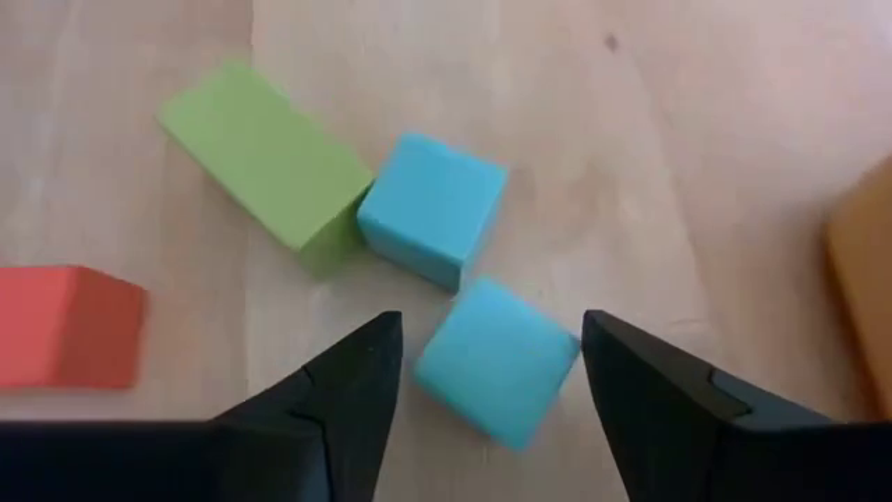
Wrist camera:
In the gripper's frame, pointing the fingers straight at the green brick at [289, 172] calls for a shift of 2.0 inches to the left and 1.4 inches up.
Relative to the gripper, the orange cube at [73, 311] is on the left.
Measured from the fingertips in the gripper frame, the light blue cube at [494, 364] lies 0.0 inches to the right, 0.3 inches down and 0.1 inches back.
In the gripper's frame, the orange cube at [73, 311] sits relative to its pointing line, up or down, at 0.2 inches up.
